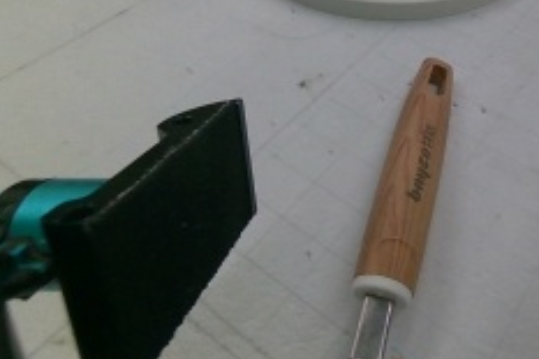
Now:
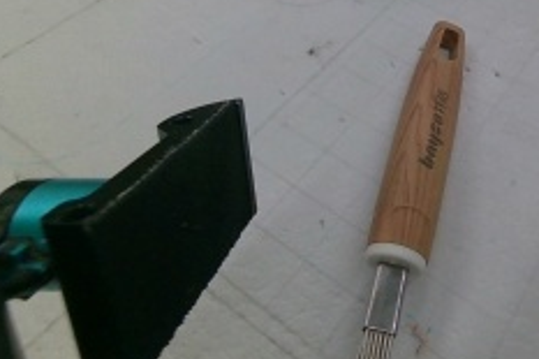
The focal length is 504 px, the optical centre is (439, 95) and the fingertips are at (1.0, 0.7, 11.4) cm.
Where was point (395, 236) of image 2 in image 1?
[382, 269]
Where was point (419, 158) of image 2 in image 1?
[407, 191]
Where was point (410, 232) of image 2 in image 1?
[397, 265]
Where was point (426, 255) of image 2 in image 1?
[412, 288]
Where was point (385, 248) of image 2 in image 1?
[371, 281]
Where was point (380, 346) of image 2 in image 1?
out of view
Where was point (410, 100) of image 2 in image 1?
[399, 134]
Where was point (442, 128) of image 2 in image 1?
[430, 162]
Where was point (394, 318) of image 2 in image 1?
[379, 350]
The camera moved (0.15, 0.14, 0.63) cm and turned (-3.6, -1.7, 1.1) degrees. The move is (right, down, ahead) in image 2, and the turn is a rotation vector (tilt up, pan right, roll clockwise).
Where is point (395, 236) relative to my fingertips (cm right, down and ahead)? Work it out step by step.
In image 1: (382, 269)
Lens distortion: small
With the camera's turn undone = (382, 269) rotated by (3.6, 1.7, -1.1) degrees = (401, 235)
Parallax in x = 401 - 395 = 6 px, too small to triangulate
Estimated depth ≈ 16.0 cm
Right of the camera = (x - centre x) · depth / focal length = (395 - 439) · 16.0 / 504 = -1.4 cm
Down from the camera = (y - centre y) · depth / focal length = (236 - 95) · 16.0 / 504 = 4.5 cm
Offset = (right, down, depth) - fingertips = (-1.4, 4.5, 16.0) - (1.0, 0.7, 11.4) = (-2.4, 3.8, 4.6) cm
Between the fingers? no
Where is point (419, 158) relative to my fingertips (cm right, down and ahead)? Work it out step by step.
In image 1: (407, 191)
Lens distortion: small
With the camera's turn undone = (407, 191) rotated by (3.6, 1.7, -1.1) degrees = (424, 159)
Parallax in x = 424 - 419 = 5 px, too small to triangulate
Estimated depth ≈ 18.1 cm
Right of the camera = (x - centre x) · depth / focal length = (419 - 439) · 18.1 / 504 = -0.7 cm
Down from the camera = (y - centre y) · depth / focal length = (158 - 95) · 18.1 / 504 = 2.3 cm
Offset = (right, down, depth) - fingertips = (-0.7, 2.3, 18.1) - (1.0, 0.7, 11.4) = (-1.7, 1.6, 6.7) cm
Between the fingers? no
